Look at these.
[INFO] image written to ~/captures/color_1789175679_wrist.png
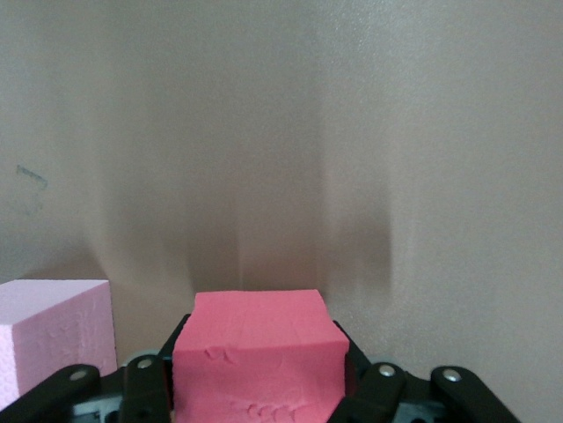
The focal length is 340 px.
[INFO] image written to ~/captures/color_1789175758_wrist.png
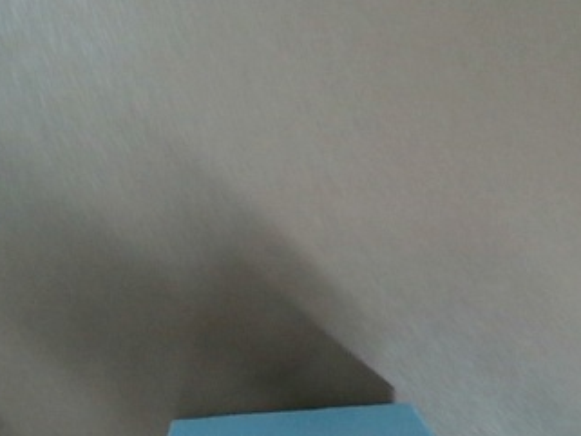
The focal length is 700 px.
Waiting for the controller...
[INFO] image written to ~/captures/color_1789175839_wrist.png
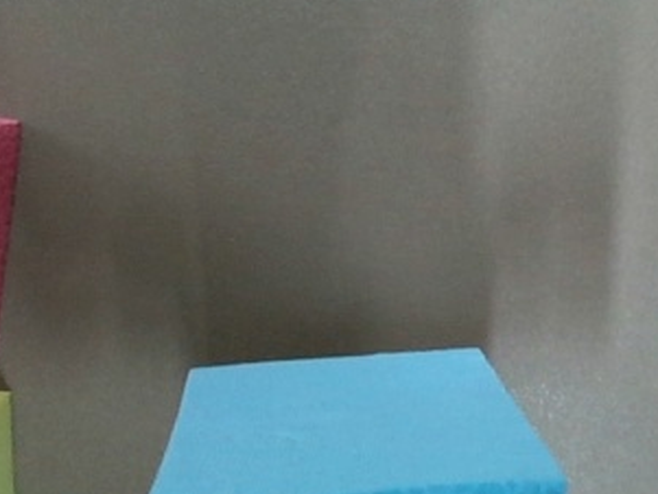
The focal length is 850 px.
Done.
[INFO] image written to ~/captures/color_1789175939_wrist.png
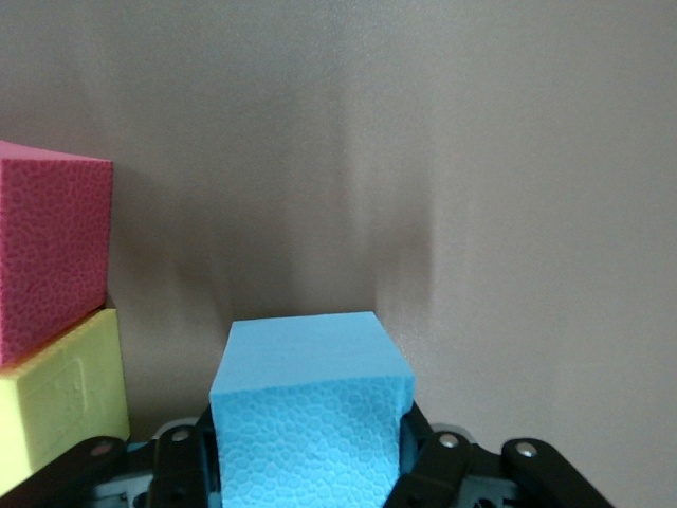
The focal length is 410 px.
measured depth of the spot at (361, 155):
6.6 inches
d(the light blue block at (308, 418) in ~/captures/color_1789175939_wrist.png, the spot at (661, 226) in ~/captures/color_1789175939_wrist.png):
6.9 inches
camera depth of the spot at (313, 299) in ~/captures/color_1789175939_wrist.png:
7.0 inches
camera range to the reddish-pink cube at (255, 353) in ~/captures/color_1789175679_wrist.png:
4.4 inches
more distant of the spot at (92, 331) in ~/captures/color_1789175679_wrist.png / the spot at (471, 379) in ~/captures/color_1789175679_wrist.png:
The spot at (92, 331) in ~/captures/color_1789175679_wrist.png
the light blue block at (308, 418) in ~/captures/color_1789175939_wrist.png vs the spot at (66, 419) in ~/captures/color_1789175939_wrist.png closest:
The light blue block at (308, 418) in ~/captures/color_1789175939_wrist.png
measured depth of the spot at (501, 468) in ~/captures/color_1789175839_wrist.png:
4.9 inches
